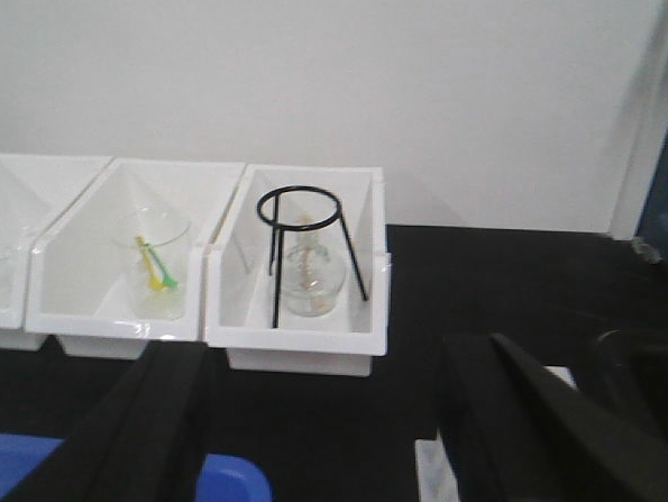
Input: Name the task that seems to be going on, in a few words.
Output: Handling or sorting lab glassware
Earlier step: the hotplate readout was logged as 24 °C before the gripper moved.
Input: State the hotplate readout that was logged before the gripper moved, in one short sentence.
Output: The hotplate readout was logged as 24 °C.
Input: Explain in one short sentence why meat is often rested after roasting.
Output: Resting lets the juices settle back into the meat, so less runs out when it is carved.
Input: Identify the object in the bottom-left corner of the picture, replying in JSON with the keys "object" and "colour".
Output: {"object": "rounded plastic item, partly out of view", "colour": "blue"}
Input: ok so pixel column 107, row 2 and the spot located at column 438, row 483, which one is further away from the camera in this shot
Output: pixel column 107, row 2
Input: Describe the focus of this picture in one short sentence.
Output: The picture is somewhat soft, and the dark shapes nearest the camera are blurry.
